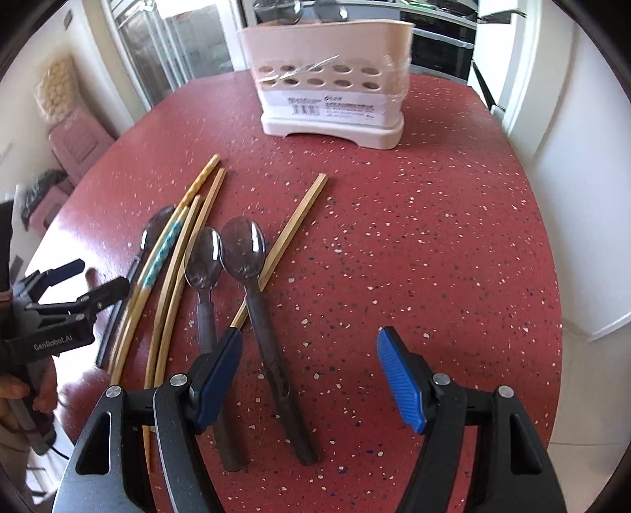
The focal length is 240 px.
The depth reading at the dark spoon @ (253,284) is 0.148m.
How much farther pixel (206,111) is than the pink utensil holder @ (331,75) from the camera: 0.161m.
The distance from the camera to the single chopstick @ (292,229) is 0.168m.
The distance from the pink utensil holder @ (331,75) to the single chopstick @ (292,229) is 0.142m.
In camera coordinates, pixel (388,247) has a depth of 0.160m.
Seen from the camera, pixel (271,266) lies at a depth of 0.157m.
